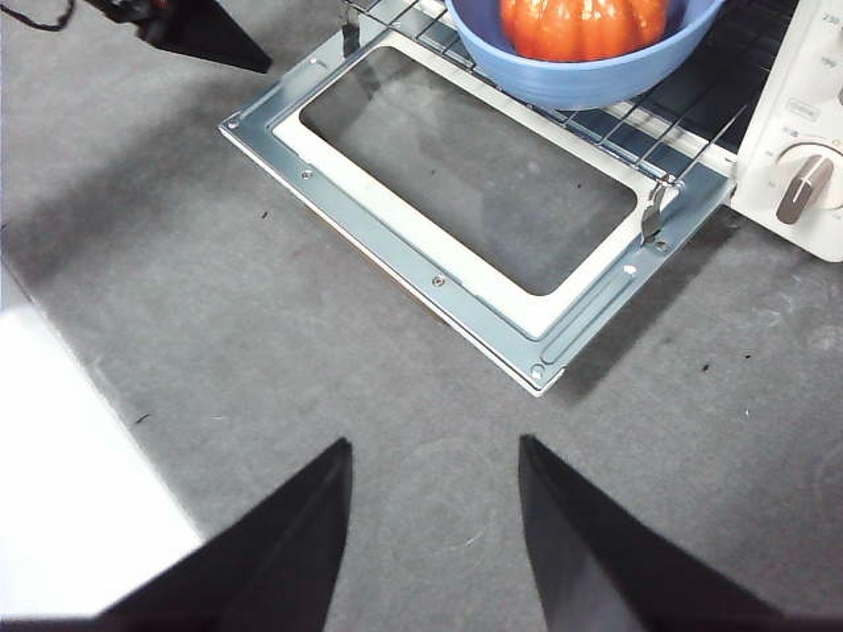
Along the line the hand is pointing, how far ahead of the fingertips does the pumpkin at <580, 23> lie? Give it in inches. 8.2 inches
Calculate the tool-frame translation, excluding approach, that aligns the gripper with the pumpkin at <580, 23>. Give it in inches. 2.7 inches to the right, 3.9 inches up
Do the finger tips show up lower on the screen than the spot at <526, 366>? yes
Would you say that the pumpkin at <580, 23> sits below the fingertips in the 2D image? no
